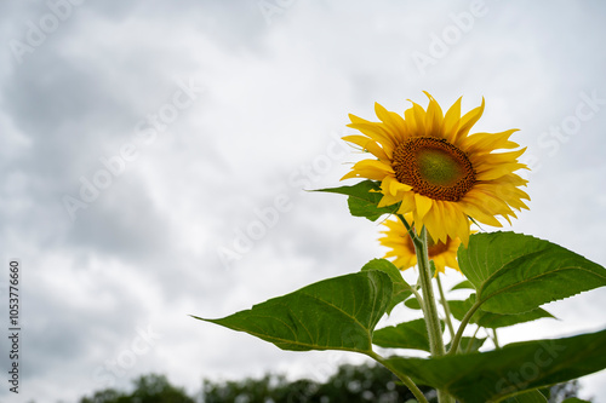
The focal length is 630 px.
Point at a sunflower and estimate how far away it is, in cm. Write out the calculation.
Position in the image: (441, 167)
Opposite edges: (349, 126), (526, 206)
Size in pixels = sqrt((526 - 349)^2 + (206 - 126)^2) = 194 px
Physical size ≈ 21.4 cm
Distance = focal length * physical size / size in pixels = 630 * 21.4 / 194 = 69.5 cm
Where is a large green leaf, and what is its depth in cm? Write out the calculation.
Position in the image: (320, 314)
Opposite edges: (194, 316), (388, 301)
Size in pixels = sqrt((388 - 194)^2 + (316 - 301)^2) = 195 px
Physical size ≈ 18.5 cm
Distance = focal length * physical size / size in pixels = 630 * 18.5 / 195 = 59.8 cm
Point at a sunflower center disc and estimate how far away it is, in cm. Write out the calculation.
Position in the image: (434, 168)
Opposite edges: (394, 151), (473, 184)
Size in pixels = sqrt((473 - 394)^2 + (184 - 151)^2) = 86 px
Physical size ≈ 9.5 cm
Distance = focal length * physical size / size in pixels = 630 * 9.5 / 86 = 69.6 cm
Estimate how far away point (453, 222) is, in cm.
66.4
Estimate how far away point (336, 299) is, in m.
0.601
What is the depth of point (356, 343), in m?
0.600
